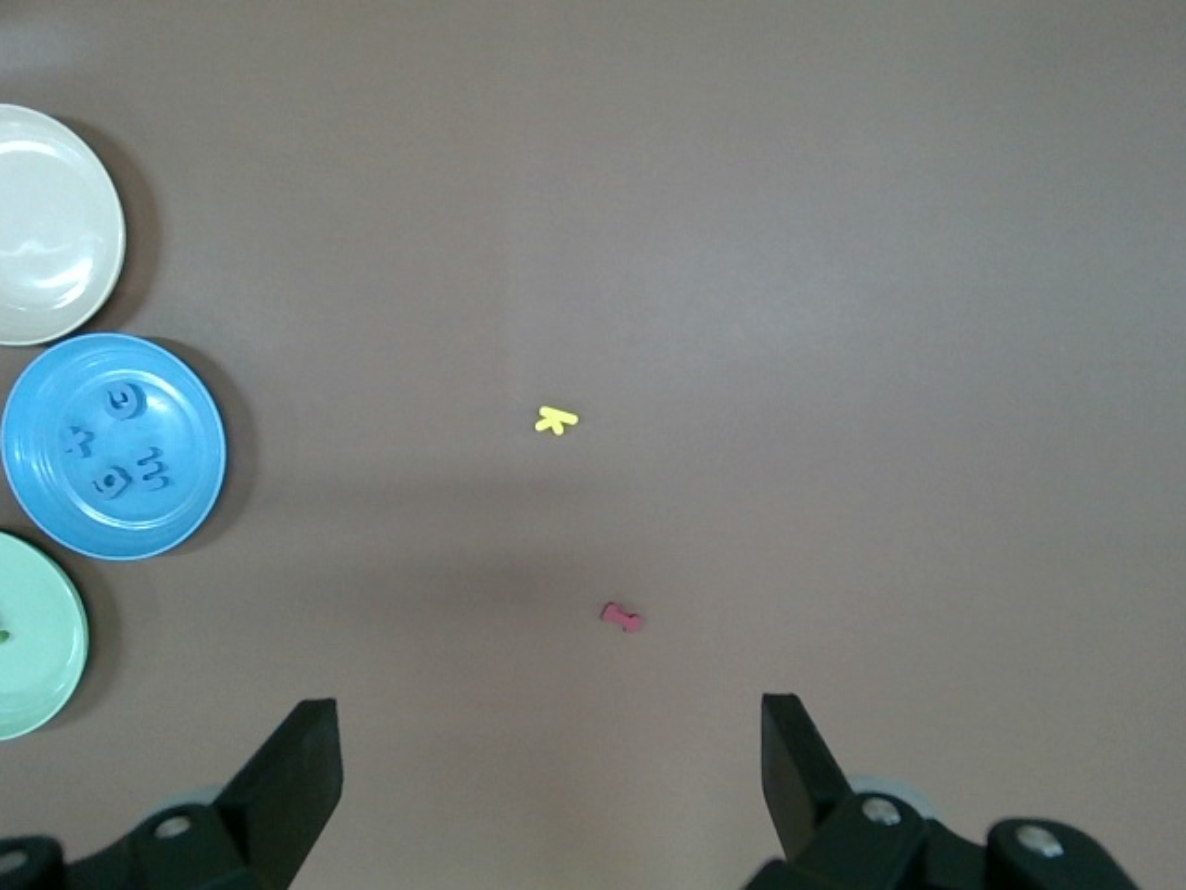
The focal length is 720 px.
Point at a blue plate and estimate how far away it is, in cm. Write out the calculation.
Position in the image: (113, 434)
Edges: (31, 364), (195, 528)
Size in the image = √((195 - 31)² + (528 - 364)²) = 232 px
Physical size ≈ 20.0 cm
Distance = focal length × physical size / size in the image = 720 × 20.0 / 232 = 62.1 cm
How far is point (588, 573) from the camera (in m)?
0.640
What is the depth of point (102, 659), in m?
0.667
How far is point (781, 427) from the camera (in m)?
0.619
